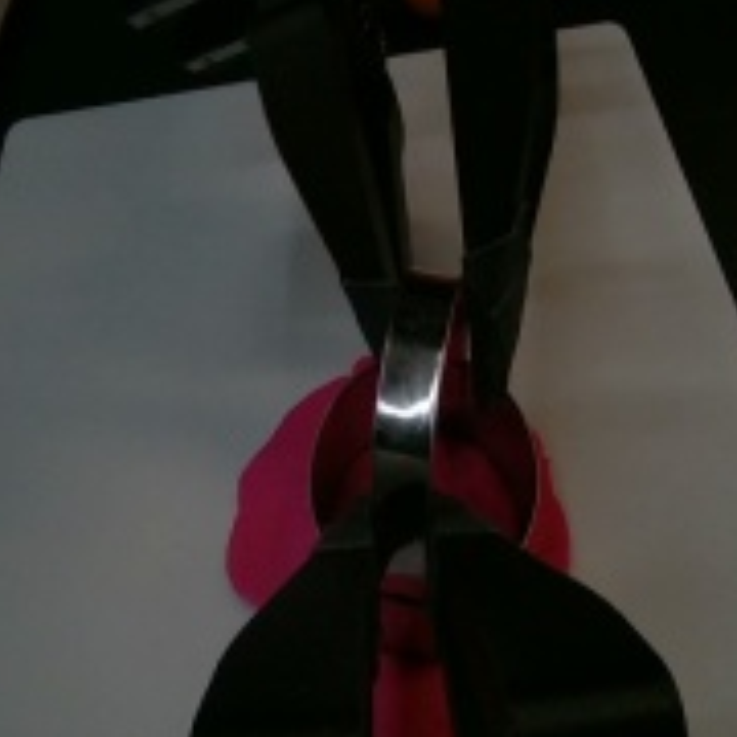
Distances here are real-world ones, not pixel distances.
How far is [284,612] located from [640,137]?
198 mm

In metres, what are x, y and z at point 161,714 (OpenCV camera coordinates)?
(-0.052, 0.065, 0.157)

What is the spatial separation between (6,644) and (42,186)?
5.16 inches

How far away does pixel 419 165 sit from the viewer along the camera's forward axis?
0.234 m

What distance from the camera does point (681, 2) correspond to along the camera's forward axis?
0.265 m

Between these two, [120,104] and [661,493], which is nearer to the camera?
[661,493]

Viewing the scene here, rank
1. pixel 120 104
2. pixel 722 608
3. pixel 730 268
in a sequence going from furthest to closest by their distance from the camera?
pixel 120 104 > pixel 730 268 > pixel 722 608

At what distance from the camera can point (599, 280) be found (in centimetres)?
20.5

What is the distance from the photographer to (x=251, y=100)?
255 mm

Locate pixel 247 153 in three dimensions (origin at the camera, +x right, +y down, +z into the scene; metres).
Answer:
(-0.044, -0.059, 0.242)

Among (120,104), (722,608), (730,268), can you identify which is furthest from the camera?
(120,104)

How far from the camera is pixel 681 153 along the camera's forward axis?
0.748 feet

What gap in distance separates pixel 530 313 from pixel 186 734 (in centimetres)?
13.4

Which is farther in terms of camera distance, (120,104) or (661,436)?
(120,104)

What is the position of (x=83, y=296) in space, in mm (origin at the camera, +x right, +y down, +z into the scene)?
(-95, -18, 218)

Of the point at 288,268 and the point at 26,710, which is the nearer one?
the point at 26,710

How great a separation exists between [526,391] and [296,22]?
99 mm

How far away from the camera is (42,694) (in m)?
0.162

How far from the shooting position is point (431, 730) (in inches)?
5.81

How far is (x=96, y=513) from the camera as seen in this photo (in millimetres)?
183

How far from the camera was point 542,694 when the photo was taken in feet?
0.237

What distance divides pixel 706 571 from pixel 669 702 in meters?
0.106

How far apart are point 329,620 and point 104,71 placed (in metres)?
0.238
